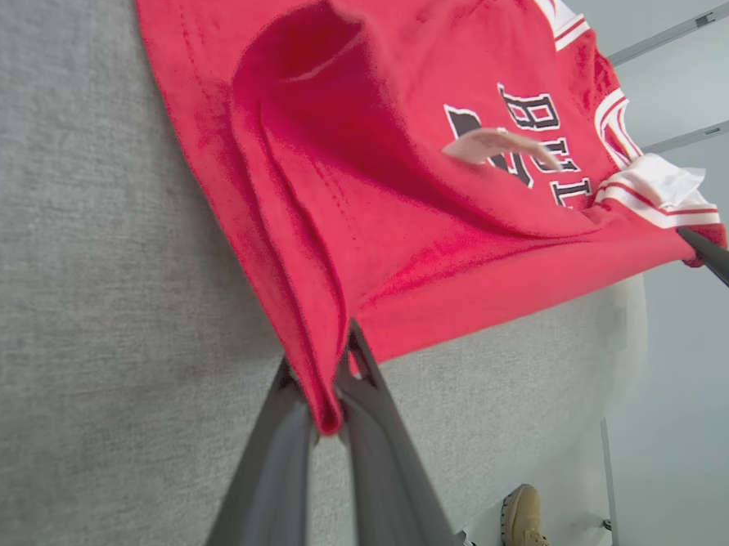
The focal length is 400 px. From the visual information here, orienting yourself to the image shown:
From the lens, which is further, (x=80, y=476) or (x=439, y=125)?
(x=439, y=125)

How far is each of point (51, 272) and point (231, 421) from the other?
6.6 cm

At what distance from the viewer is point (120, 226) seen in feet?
0.340

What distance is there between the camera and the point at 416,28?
206 mm

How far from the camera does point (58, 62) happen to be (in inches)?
3.84

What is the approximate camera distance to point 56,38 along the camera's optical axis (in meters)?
0.098

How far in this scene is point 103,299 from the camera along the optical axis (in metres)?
0.099

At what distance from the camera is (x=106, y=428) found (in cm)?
9.7

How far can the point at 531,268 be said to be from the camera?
20.8cm

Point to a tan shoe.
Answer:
(526,525)

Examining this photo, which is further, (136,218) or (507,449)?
(507,449)

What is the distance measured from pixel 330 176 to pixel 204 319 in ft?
0.202

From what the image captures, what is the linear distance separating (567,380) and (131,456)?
0.317 meters

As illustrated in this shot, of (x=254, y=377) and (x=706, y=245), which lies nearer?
(x=254, y=377)

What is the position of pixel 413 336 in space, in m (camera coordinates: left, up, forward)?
(-0.018, -0.024, 0.151)

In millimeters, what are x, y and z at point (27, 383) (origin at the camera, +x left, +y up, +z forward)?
(80, -26, 86)

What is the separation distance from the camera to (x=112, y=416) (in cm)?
9.9
